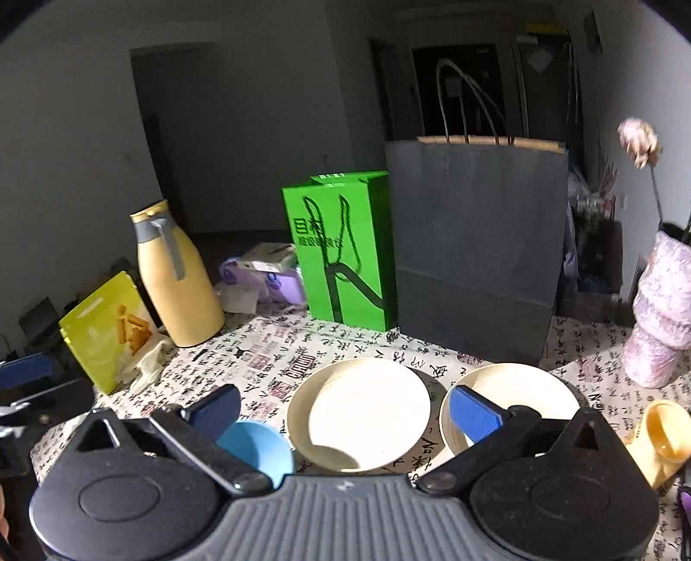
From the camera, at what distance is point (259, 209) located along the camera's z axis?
3.311 m

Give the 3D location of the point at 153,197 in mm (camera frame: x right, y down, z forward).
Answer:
(-1738, -1033, 2400)

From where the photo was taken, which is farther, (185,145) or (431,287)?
(185,145)

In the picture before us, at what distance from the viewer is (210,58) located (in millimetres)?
2354

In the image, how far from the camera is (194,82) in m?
2.555

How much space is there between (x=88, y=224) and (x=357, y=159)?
2.414 metres

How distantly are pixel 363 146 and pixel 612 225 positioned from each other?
2.245 m

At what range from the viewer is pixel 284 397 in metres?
0.503

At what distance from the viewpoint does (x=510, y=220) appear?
0.354 meters

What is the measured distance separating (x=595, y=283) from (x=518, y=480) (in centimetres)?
191.8

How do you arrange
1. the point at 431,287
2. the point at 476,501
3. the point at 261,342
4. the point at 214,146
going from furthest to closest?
the point at 214,146
the point at 261,342
the point at 431,287
the point at 476,501

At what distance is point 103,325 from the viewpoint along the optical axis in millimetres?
553

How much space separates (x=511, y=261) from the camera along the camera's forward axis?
0.378m

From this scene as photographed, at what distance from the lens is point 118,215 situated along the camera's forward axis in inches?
83.95

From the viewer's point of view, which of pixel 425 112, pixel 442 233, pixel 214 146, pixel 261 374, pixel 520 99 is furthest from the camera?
pixel 425 112

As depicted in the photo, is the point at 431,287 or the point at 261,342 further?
the point at 261,342

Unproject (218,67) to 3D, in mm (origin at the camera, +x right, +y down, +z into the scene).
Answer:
(-1315, -2511, 2398)

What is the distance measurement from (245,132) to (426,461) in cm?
335.3

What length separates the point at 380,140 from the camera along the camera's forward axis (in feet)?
9.965

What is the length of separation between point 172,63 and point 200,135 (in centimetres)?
105.8

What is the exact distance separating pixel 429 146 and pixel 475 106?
168.01 inches

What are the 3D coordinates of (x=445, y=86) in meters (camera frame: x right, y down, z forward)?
(1.355, -3.064, 3.424)
